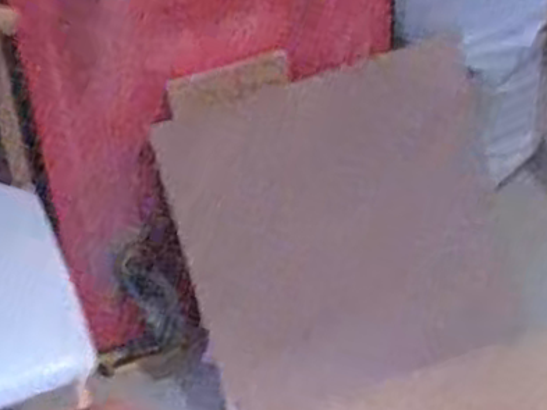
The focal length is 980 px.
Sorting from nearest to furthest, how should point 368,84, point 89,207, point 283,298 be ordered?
point 89,207
point 368,84
point 283,298

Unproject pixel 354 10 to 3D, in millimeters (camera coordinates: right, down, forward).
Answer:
(135, -327, 1628)

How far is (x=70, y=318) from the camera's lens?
1370mm

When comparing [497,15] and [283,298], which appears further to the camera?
[283,298]

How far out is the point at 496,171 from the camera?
1.825m

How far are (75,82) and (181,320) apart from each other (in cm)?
42.1

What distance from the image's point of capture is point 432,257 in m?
1.838

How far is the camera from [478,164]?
1.795 metres

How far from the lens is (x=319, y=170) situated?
1.832 m

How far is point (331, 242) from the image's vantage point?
1865 millimetres

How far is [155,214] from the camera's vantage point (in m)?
1.551

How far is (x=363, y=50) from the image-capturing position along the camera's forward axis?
168.7 cm

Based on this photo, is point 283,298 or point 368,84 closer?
point 368,84

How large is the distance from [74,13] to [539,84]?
0.852 m

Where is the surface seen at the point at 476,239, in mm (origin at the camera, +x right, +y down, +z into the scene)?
(377, 62, 1846)

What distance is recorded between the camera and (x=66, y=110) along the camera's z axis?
1444 mm

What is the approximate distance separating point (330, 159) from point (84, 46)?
589 millimetres

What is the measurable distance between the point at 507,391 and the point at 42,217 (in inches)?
35.18

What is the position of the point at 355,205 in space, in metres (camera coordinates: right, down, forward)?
(0.152, -0.002, 1.834)

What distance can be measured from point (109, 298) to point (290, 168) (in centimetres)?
44.0

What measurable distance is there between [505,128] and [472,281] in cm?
29.4

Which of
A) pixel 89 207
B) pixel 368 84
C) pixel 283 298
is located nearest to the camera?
pixel 89 207
